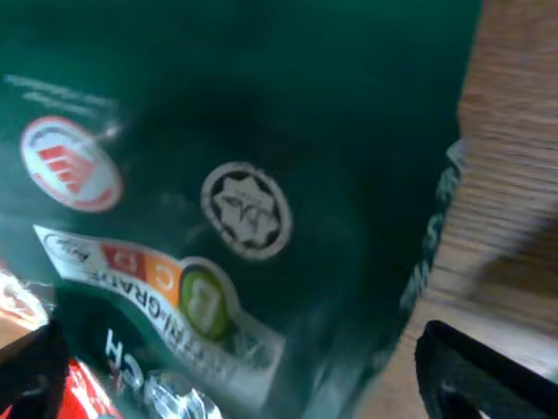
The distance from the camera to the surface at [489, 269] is 10.6 cm.
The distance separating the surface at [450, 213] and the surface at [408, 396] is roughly 6.8 cm.
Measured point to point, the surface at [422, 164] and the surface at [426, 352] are 4.4 cm apart.
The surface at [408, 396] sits 13.1 cm from the camera.
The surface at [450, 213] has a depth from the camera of 10.4 cm.
